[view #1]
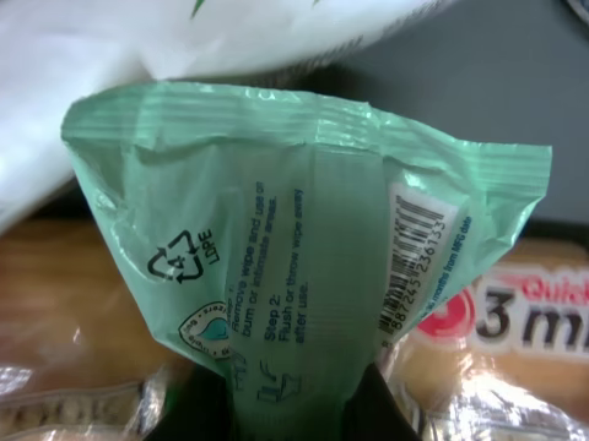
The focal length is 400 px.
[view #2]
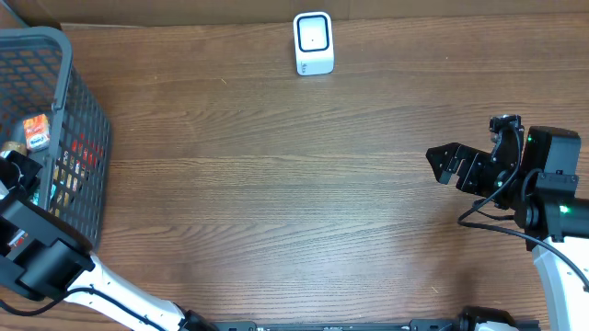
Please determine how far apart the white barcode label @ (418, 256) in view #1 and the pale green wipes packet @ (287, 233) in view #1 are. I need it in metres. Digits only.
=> 0.023
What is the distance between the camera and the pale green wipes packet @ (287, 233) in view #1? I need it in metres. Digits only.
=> 0.063
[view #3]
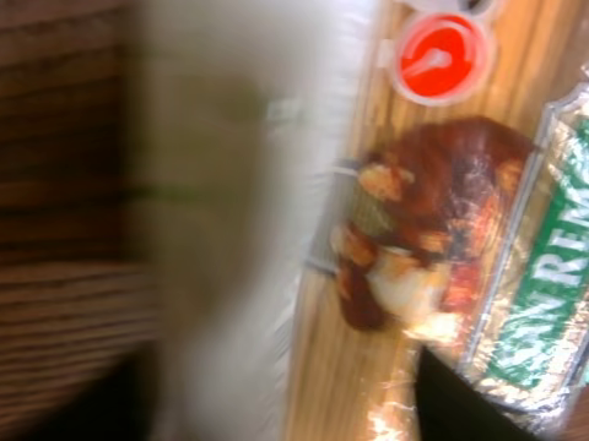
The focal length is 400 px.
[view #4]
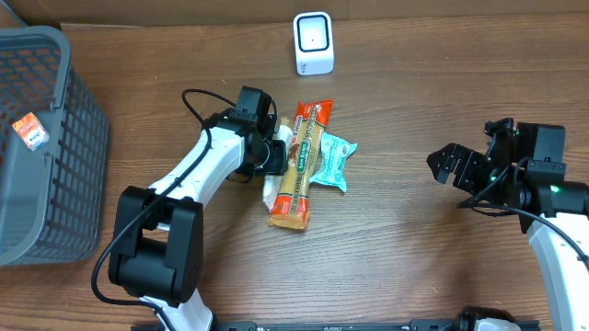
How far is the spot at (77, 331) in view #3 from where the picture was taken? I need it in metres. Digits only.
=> 0.116
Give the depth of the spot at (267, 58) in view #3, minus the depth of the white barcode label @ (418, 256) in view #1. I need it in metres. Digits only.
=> 0.036
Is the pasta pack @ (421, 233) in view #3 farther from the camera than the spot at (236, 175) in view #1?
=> yes
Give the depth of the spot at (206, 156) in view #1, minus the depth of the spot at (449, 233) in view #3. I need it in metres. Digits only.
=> -0.029
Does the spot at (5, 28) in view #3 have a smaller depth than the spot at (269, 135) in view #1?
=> no
